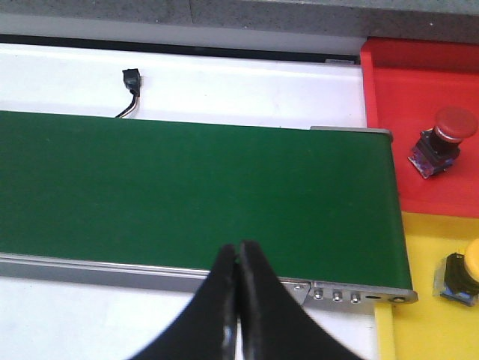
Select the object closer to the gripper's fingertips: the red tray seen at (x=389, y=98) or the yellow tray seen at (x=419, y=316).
yellow tray

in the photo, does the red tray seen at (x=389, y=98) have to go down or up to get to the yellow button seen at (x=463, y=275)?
down

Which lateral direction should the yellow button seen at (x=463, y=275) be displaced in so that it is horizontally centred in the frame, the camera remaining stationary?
left

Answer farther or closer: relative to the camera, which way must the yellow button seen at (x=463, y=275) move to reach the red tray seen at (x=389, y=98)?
farther

